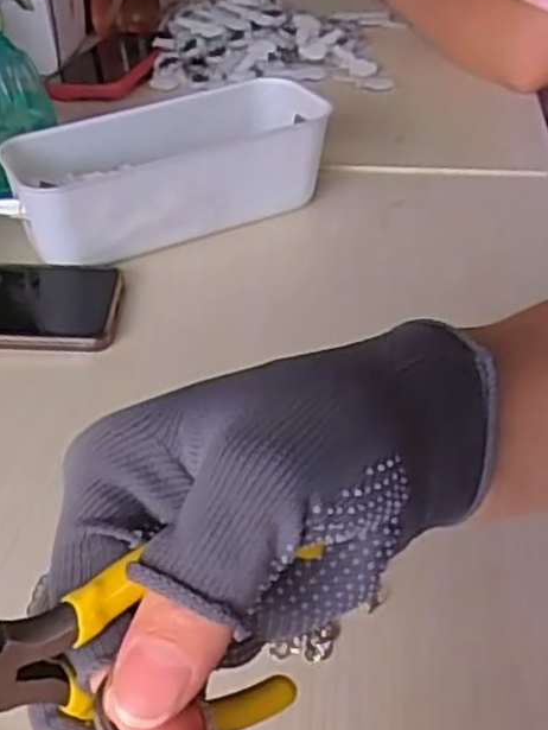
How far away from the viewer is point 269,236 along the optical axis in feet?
1.971

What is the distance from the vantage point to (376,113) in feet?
2.445

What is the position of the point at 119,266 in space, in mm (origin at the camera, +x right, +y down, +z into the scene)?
(-104, -65, 561)

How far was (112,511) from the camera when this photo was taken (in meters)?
0.184

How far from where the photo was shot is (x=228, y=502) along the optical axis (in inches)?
6.70

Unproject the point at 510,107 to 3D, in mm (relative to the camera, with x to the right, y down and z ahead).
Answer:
(198, -221, 777)

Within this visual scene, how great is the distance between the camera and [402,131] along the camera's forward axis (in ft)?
2.324

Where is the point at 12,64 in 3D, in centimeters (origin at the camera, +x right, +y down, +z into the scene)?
(-18.8, -21.5, 59.8)

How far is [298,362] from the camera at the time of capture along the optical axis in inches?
8.59

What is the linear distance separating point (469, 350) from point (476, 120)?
21.87 inches

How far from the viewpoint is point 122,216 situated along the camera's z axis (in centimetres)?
54.2

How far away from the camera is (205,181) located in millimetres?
558

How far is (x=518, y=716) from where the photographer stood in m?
0.332
